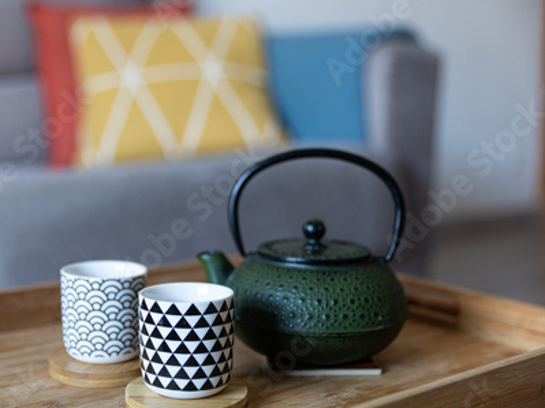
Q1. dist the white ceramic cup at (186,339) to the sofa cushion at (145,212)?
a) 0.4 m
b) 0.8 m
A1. b

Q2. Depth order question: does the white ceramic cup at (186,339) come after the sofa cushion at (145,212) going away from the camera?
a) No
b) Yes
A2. a

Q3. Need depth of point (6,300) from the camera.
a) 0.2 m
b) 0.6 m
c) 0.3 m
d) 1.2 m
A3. d

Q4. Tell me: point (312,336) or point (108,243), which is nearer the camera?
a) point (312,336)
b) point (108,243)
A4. a

